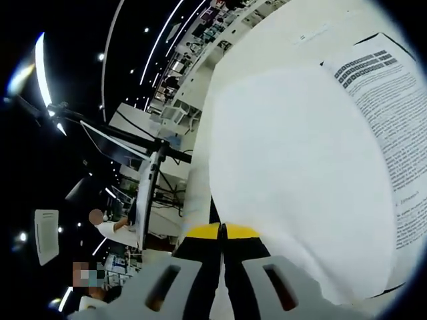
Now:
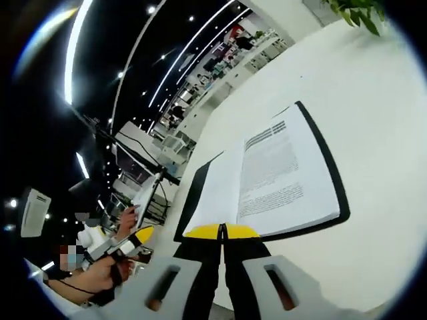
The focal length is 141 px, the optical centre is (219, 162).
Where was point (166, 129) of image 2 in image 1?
[162, 103]
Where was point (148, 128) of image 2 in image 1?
[144, 106]
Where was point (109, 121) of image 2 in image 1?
[100, 107]
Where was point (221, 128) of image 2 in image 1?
[244, 70]
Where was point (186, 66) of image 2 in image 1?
[173, 36]
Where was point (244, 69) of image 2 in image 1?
[242, 24]
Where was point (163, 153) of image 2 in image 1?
[164, 127]
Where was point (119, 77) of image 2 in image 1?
[100, 59]
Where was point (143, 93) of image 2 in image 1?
[131, 71]
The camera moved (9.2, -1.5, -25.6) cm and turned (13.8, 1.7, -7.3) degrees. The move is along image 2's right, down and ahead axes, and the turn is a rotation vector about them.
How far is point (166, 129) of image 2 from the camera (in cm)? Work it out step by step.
Same point in image 1: (162, 103)
Lens distortion: too large to triangulate
Depth by eye ≈ 516.4 cm
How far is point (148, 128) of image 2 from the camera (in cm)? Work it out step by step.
Same point in image 1: (144, 106)
Lens distortion: too large to triangulate
Depth by eye ≈ 498.2 cm
